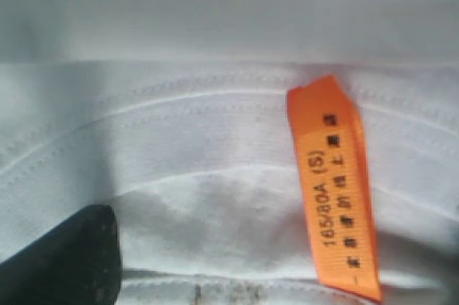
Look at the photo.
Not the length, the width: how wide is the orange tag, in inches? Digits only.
0.5

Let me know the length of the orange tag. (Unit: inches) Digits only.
1.9

